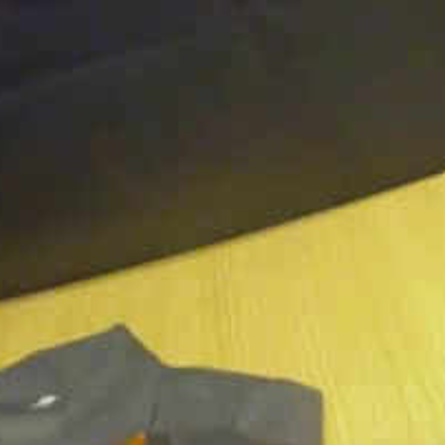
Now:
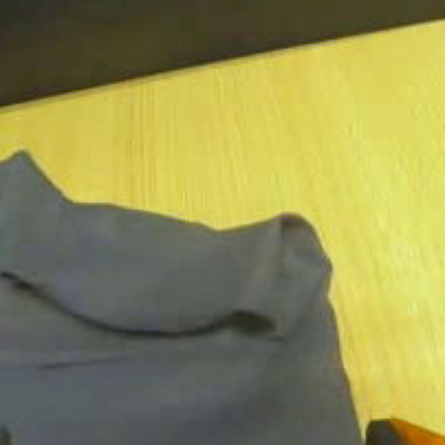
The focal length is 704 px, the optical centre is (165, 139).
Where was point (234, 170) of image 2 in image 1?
[313, 325]
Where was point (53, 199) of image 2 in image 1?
[151, 365]
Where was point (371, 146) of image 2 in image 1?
[439, 291]
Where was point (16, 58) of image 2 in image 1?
[107, 233]
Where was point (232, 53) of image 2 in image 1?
[305, 211]
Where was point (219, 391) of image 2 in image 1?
out of view
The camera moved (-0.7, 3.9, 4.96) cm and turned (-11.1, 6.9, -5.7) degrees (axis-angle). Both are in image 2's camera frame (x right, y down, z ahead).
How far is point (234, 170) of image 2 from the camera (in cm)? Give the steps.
Match in image 1: (313, 325)
Lens distortion: too large to triangulate
Depth ≈ 45.8 cm
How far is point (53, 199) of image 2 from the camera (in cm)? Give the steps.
Match in image 1: (151, 365)
Lens distortion: too large to triangulate
Depth ≈ 45.9 cm
